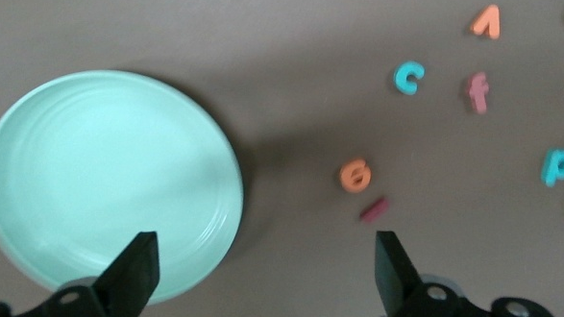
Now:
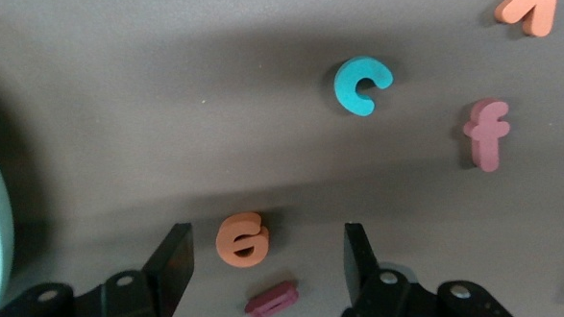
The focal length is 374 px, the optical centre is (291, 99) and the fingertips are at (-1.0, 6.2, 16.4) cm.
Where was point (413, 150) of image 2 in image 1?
[440, 108]
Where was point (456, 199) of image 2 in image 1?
[467, 132]
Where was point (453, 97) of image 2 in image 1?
[456, 76]
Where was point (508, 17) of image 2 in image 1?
[477, 31]
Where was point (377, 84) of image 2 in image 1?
[416, 76]
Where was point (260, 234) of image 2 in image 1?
[365, 170]
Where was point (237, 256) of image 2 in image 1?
[355, 184]
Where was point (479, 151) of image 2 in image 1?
[475, 102]
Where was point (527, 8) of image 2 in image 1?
[485, 24]
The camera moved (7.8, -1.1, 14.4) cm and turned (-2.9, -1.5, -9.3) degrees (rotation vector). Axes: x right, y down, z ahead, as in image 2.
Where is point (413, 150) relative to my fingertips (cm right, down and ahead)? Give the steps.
In image 1: (440, 108)
Lens distortion: small
With the camera's turn undone = (440, 108) rotated by (2.9, 1.5, 9.3) degrees = (449, 114)
Disparity in x = 449 - 413 = 36 px
Pixels from centre = 449 - 291 = 158 px
Depth = (focal length · move right - pixels from centre · move ahead) / disparity = (374 · 7.8 - 158 · 14.4) / 36 = (2917.2 - 2275.2) / 36 = 642 / 36 = 17.8 cm
Right of the camera = (x - centre x) · depth / focal length = (413 - 291) · 17.8 / 374 = 5.8 cm
Down from the camera = (y - centre y) · depth / focal length = (150 - 99) · 17.8 / 374 = 2.4 cm
Offset = (right, down, depth) - fingertips = (5.8, 2.4, 17.8) - (-1.0, 6.2, 16.4) = (6.8, -3.8, 1.4) cm
Between the fingers? no
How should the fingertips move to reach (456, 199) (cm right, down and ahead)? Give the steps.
In image 1: (467, 132)
Lens distortion: small
With the camera's turn undone = (467, 132) rotated by (2.9, 1.5, 9.3) degrees = (472, 142)
Disparity in y = 142 - 199 = -57 px
Pixels from centre = 142 - 99 = 43 px
Depth = (focal length · move down - pixels from centre · move ahead) / disparity = (374 · (-1.1) - 43 · 14.4) / (-57) = (-411.4 - 619.2) / (-57) = -1030.6 / (-57) = 18.1 cm
Right of the camera = (x - centre x) · depth / focal length = (456 - 291) · 18.1 / 374 = 8.0 cm
Down from the camera = (y - centre y) · depth / focal length = (199 - 99) · 18.1 / 374 = 4.8 cm
Offset = (right, down, depth) - fingertips = (8.0, 4.8, 18.1) - (-1.0, 6.2, 16.4) = (9.0, -1.4, 1.7) cm
Between the fingers? no
